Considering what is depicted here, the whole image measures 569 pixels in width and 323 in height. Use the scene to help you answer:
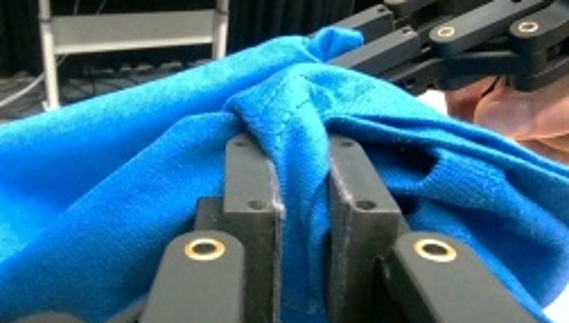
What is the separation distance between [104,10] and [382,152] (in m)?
2.226

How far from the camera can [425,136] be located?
0.099 m

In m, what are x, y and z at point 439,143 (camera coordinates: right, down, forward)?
(0.030, -0.004, 0.098)

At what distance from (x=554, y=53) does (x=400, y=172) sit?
0.266 feet

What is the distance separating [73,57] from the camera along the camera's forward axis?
2.178 metres

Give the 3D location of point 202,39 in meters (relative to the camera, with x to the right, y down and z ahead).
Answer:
(-0.375, -0.553, 2.176)

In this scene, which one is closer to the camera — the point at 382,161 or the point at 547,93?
the point at 382,161

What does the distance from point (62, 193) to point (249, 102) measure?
0.262 feet

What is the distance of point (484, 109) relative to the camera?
0.573 ft

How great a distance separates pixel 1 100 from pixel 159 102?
2154 millimetres

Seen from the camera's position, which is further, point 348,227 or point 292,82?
point 292,82

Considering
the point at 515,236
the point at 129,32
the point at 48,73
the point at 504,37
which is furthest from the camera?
the point at 129,32

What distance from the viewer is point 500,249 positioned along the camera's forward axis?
99 mm

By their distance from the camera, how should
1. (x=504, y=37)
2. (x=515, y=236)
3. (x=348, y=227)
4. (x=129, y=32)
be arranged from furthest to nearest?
(x=129, y=32), (x=504, y=37), (x=515, y=236), (x=348, y=227)

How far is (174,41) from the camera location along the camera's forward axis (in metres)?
2.113

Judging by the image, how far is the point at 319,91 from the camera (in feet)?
0.365

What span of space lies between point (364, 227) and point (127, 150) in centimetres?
9.3

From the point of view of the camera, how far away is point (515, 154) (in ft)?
0.321

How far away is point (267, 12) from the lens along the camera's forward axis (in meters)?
2.602

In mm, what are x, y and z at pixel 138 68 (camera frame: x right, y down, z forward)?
(-740, -471, 2421)

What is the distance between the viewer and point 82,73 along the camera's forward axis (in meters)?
2.251

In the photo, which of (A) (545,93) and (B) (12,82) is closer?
(A) (545,93)
